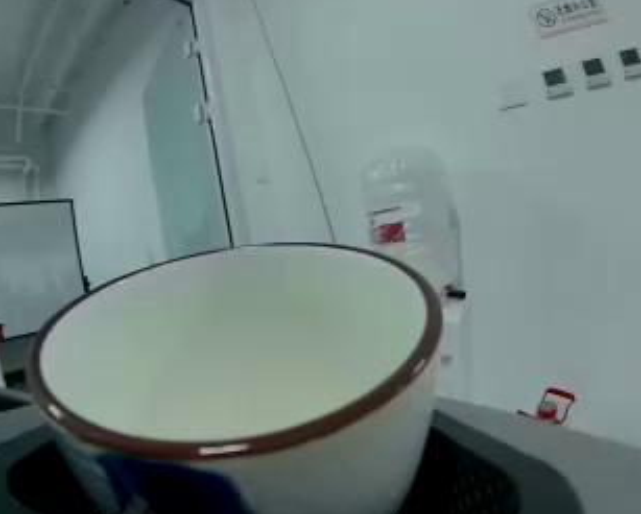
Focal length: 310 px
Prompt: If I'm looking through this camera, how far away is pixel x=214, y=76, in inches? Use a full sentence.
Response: The depth of pixel x=214, y=76 is 45.9 inches.

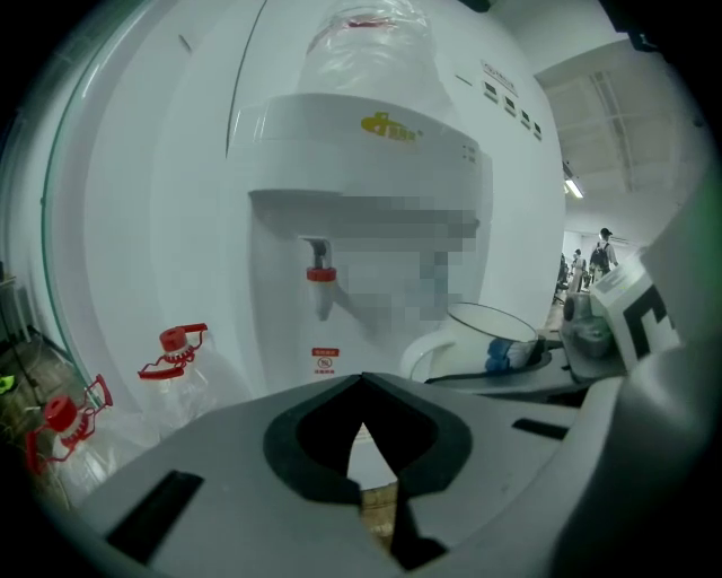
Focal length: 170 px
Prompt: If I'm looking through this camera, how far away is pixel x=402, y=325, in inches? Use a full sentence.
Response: The depth of pixel x=402, y=325 is 8.6 inches.

